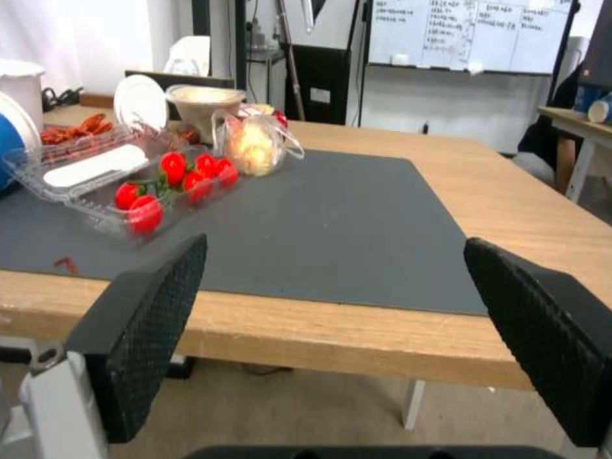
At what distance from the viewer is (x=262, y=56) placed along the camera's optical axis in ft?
5.898

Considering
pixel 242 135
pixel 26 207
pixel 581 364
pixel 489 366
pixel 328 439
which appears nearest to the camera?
pixel 581 364

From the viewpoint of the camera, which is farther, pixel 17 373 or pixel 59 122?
pixel 17 373

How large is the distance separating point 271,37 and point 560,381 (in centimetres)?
265.2

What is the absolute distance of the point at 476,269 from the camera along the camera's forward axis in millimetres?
112

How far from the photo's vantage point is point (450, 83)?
2.703 metres

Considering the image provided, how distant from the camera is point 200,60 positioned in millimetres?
721

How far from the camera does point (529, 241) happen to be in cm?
34.2

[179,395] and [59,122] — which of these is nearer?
[59,122]

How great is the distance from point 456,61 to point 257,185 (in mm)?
2480

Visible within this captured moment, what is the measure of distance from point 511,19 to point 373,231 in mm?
2694

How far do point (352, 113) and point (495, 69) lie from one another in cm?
112.4

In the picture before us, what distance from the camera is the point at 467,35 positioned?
7.655ft

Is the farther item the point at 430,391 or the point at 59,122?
the point at 430,391

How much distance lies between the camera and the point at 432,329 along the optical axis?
0.228 metres

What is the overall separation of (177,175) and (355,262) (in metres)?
0.204

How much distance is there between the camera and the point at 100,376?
0.210ft

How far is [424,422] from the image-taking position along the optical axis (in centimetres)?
104.1

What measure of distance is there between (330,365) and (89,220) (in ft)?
0.909

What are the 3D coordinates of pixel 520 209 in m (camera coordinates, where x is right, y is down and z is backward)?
(0.281, -0.019, -0.411)

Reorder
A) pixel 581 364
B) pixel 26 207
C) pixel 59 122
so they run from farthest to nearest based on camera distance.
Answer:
pixel 59 122 > pixel 26 207 > pixel 581 364

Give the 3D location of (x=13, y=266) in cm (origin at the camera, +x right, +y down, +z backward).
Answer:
(-24.5, 2.3, -26.4)

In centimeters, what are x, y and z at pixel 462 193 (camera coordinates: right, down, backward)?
(22.3, -3.8, -44.9)
